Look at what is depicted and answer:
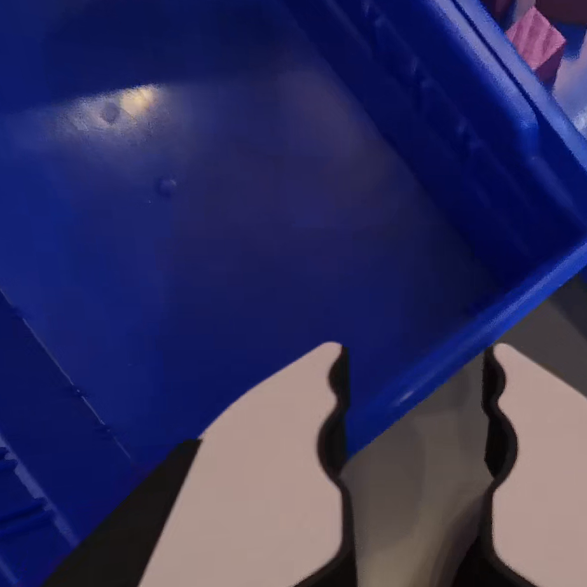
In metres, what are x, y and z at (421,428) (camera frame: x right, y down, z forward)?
(0.057, 0.060, 0.216)

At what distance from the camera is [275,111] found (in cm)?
26.3

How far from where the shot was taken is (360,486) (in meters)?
0.22

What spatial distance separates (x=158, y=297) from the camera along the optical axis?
26.6 cm

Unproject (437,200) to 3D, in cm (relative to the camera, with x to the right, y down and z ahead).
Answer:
(6.5, -4.0, 22.6)

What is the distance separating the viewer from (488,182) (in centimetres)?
16.5

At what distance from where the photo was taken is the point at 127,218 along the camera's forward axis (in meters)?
0.28

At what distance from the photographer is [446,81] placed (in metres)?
0.15

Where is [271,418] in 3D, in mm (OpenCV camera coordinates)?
(-3, 24, 100)

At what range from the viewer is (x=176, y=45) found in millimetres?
284

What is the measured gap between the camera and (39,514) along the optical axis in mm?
205

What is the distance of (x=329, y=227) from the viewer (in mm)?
245
